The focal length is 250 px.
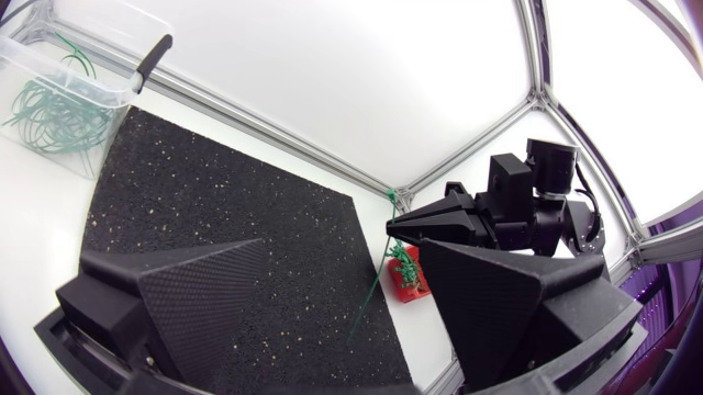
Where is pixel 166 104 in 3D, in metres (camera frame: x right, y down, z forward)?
(-0.340, -0.145, 0.383)

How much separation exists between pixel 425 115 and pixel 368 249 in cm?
42.6

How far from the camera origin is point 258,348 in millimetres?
264

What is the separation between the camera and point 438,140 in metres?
0.82

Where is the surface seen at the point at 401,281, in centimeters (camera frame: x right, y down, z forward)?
(16.1, 27.4, 61.2)

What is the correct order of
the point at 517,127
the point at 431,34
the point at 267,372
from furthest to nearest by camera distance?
1. the point at 517,127
2. the point at 431,34
3. the point at 267,372

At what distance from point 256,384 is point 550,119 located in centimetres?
113.9

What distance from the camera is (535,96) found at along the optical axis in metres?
0.71

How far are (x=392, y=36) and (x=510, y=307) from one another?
0.56 metres

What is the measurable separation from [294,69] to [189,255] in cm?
51.4

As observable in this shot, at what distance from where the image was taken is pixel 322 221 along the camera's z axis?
551mm

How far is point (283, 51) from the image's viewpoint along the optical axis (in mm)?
450

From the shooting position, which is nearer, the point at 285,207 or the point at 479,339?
the point at 479,339

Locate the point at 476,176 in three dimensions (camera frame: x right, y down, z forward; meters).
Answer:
(0.518, -0.011, 0.858)

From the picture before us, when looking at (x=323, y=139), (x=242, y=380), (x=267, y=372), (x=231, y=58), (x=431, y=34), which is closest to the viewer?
(x=242, y=380)

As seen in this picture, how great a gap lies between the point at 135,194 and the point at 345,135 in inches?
21.57

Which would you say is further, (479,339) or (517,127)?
(517,127)

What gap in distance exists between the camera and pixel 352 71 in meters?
0.53

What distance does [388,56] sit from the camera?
518mm

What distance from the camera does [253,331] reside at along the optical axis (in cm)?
27.5

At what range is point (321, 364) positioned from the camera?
312 millimetres

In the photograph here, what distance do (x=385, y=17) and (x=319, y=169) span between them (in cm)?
43.9

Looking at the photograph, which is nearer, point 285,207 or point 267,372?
point 267,372
